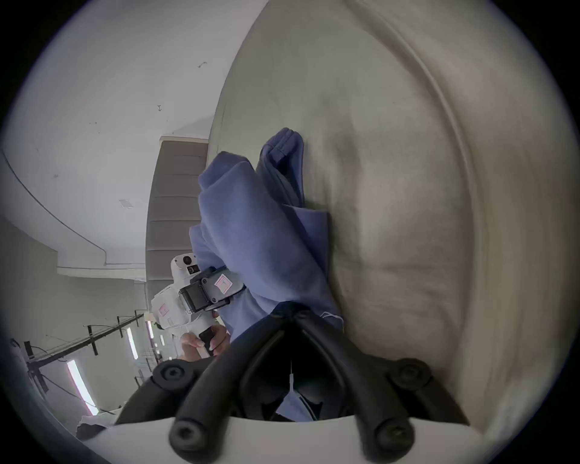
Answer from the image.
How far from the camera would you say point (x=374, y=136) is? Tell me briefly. That's 0.065 m.
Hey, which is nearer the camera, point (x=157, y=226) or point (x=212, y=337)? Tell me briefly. point (x=212, y=337)
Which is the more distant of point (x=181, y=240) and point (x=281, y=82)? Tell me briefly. Point (x=181, y=240).
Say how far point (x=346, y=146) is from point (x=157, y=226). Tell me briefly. Somewhere around 1.030 m.
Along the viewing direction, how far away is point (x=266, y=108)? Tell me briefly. The camera is 0.164 m from point (x=266, y=108).
